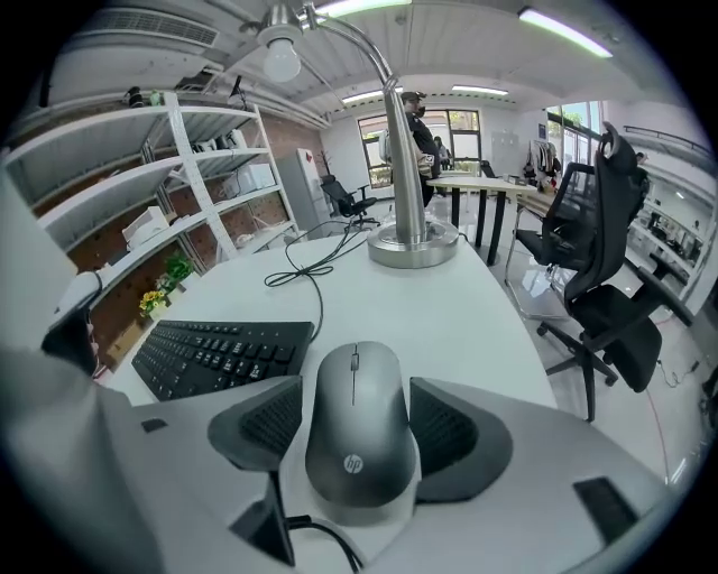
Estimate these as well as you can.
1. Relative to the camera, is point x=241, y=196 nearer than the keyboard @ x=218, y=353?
No
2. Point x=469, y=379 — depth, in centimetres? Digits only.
10.5
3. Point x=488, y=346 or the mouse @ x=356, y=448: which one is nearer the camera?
mouse @ x=356, y=448
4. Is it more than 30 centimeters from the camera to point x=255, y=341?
No
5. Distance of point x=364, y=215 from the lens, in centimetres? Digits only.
310.0
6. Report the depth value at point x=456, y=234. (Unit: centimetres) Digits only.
22.9
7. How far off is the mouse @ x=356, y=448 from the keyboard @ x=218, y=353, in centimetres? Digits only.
17.4
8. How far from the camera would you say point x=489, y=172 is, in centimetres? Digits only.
345.0
